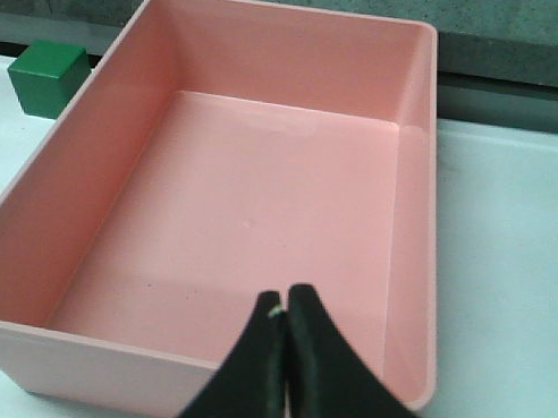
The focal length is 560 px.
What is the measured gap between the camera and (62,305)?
1.239ft

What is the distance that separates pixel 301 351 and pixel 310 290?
0.077 feet

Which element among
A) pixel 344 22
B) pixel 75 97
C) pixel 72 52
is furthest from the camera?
pixel 72 52

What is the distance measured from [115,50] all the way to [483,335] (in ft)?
1.075

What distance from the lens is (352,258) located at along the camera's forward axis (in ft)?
1.358

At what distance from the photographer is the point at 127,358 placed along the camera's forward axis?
0.262 meters

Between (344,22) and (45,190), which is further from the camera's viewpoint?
(344,22)

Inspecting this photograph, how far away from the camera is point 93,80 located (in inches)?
15.04

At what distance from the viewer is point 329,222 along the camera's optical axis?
435mm

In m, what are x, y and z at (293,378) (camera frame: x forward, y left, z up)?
(0.093, -0.002, -0.028)

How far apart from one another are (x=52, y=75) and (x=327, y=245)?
27.0 cm

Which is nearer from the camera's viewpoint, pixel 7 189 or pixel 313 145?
pixel 7 189

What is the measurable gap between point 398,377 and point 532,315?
0.142 metres

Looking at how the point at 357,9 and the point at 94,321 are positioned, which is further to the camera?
the point at 357,9

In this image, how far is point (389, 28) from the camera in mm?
451

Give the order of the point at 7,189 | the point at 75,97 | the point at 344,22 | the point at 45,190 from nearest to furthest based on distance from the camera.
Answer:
1. the point at 7,189
2. the point at 45,190
3. the point at 75,97
4. the point at 344,22

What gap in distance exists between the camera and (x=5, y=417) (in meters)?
0.334

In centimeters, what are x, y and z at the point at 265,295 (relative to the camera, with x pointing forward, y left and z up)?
(11.1, 0.3, -1.7)

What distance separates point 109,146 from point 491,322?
301 millimetres

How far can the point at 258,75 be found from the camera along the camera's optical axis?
50.7 centimetres

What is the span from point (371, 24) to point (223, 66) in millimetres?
139

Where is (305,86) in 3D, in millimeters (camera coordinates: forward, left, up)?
(507, -24, 112)

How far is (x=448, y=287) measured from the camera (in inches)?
16.00
